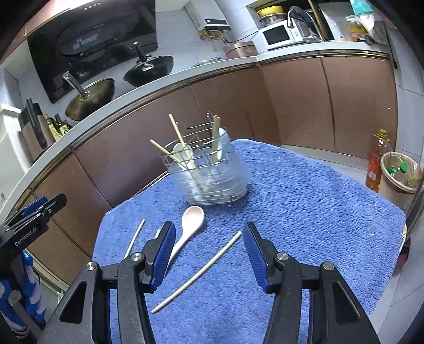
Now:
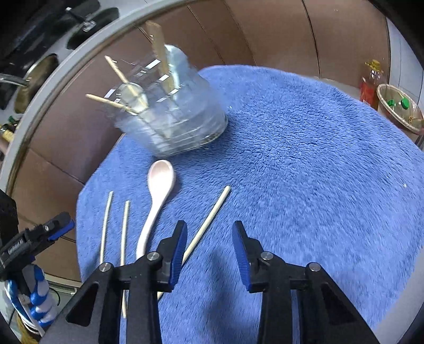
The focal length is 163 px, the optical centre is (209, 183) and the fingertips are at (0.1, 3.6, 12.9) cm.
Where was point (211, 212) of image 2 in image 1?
[225, 246]
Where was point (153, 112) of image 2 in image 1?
[199, 172]
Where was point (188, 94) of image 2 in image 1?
[226, 165]
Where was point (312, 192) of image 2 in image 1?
[295, 240]
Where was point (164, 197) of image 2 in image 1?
[192, 232]
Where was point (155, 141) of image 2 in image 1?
[193, 191]
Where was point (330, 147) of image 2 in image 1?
[314, 212]
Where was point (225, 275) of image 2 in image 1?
[227, 287]
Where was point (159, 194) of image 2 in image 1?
[189, 230]
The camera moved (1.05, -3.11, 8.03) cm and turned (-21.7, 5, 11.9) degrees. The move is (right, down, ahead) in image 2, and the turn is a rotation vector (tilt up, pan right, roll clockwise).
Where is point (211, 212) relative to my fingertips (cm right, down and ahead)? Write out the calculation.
In image 1: (225, 246)
Lens distortion: too large to triangulate
Depth by eye ≈ 16.2 cm
Right of the camera = (x - centre x) * depth / focal length = (211 - 209) * 16.2 / 163 = 0.2 cm
Down from the camera = (y - centre y) * depth / focal length = (212 - 183) * 16.2 / 163 = 2.9 cm
Offset = (right, down, depth) - fingertips = (0.2, 2.9, 16.2) - (0.1, 3.6, 12.9) = (0.1, -0.7, 3.3) cm
Between the fingers? no
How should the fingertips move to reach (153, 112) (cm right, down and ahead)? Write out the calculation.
In image 1: (199, 172)
Lens distortion: too large to triangulate
Depth by eye ≈ 17.4 cm
Right of the camera ≈ -6.7 cm
Down from the camera ≈ -8.5 cm
Offset = (right, down, depth) - fingertips = (-6.7, -8.5, 17.4) - (0.1, 3.6, 12.9) = (-6.8, -12.1, 4.5) cm
Between the fingers? no
